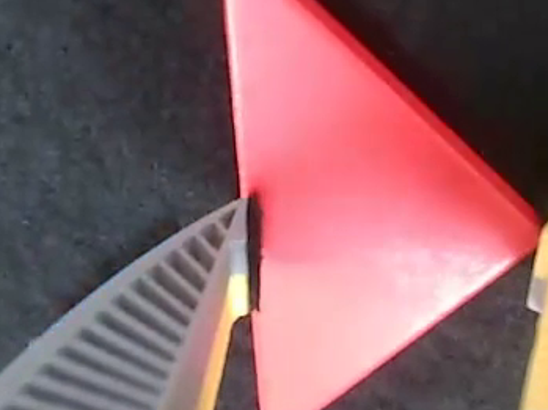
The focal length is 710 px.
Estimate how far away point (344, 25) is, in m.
0.121
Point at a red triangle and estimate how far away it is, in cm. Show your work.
Location: (390, 223)
Edge pixels: (241, 187), (485, 166)
Size in the image = sqrt((485 - 241)^2 + (187 - 166)^2) = 245 px
Physical size ≈ 4.3 cm
Distance from the camera = focal length * physical size / size in the image = 710 * 4.3 / 245 = 12.5 cm
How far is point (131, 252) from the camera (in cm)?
14.4
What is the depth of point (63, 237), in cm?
14.6
